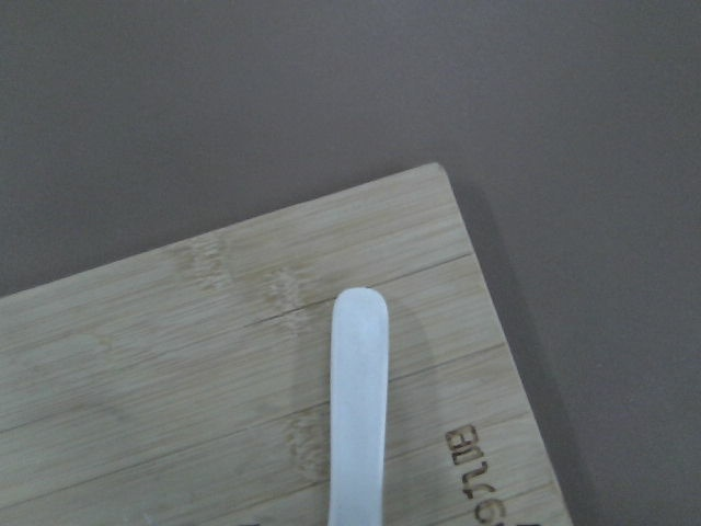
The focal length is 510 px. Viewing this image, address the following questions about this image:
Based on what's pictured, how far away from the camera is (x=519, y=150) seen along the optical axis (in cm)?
18.8

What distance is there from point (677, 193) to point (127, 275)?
19.6 centimetres

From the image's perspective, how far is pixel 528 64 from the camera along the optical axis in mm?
193

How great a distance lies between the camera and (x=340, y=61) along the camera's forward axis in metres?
0.192

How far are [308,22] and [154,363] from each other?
136 mm

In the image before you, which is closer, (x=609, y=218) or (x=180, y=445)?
(x=180, y=445)

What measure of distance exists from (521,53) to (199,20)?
123 millimetres

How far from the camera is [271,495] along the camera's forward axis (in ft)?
0.518

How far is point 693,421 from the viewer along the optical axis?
0.175 m

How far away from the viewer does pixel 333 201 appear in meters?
0.171

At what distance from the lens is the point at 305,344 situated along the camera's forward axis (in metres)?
0.164

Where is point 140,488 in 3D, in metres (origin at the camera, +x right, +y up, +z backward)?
(-0.065, -0.069, -0.158)

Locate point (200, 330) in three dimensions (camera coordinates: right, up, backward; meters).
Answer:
(-0.048, -0.021, -0.164)

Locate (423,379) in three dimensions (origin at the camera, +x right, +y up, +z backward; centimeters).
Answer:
(2.3, -3.6, -16.3)

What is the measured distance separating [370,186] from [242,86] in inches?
2.57

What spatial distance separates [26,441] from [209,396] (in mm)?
59

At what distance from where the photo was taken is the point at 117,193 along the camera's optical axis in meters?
0.185

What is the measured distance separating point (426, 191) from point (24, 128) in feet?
0.490

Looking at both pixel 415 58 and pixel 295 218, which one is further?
pixel 415 58

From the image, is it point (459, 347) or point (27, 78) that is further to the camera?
point (27, 78)

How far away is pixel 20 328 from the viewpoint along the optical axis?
0.165m
